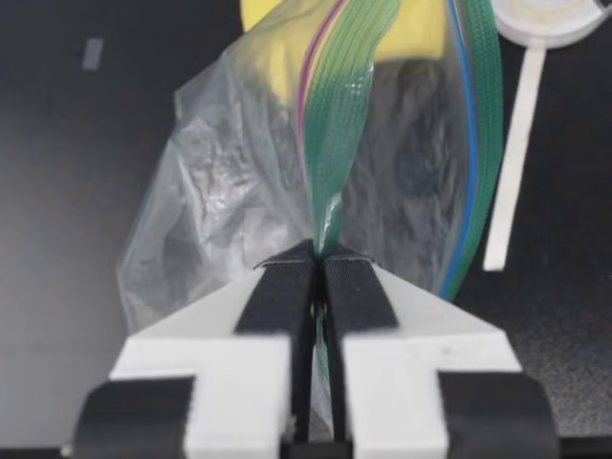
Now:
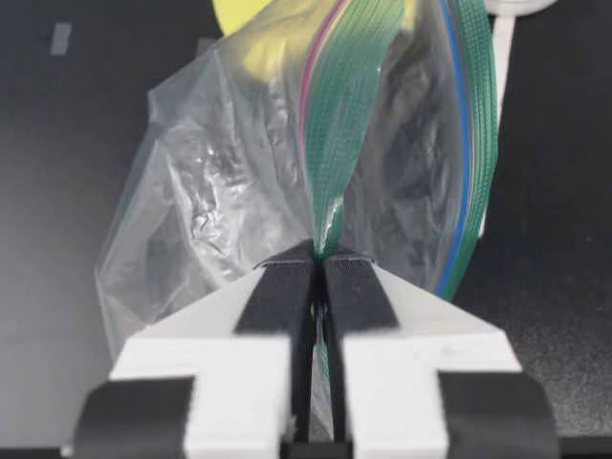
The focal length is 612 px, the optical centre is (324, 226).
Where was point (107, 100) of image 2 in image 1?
[137, 117]
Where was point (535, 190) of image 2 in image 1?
[560, 224]
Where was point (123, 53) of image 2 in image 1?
[153, 69]
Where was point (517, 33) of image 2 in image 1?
[547, 64]
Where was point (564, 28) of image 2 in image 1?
[595, 60]
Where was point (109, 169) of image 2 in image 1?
[137, 186]
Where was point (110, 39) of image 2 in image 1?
[140, 55]
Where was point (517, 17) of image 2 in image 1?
[548, 50]
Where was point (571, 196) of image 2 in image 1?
[595, 232]
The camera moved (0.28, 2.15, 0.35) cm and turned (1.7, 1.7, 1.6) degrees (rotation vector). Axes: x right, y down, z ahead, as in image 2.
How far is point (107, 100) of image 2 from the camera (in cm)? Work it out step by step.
Same point in image 1: (137, 117)
Lens distortion: small
Corrected for the turn = (137, 117) rotated by (-1.7, -1.7, -1.6) degrees = (115, 140)
Shift in y = 140 − 100 = 40 px
Pixels from centre = 140 − 226 = -86 px
Depth = (focal length × move down − pixels from centre × move ahead) / shift = (612 × 2.15 − (-86) × 0.35) / 40 = (1315.8 − (-30.1)) / 40 = 1345.9 / 40 = 33.6 cm
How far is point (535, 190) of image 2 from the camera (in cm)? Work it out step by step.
Same point in image 1: (560, 224)
Lens distortion: small
Corrected for the turn = (560, 224) rotated by (-1.7, -1.7, -1.6) degrees = (540, 236)
Shift in y = 236 − 190 = 46 px
Pixels from centre = 236 − 226 = 10 px
Depth = (focal length × move down − pixels from centre × move ahead) / shift = (612 × 2.15 − 10 × 0.35) / 46 = (1315.8 − 3.5) / 46 = 1312.3 / 46 = 28.5 cm
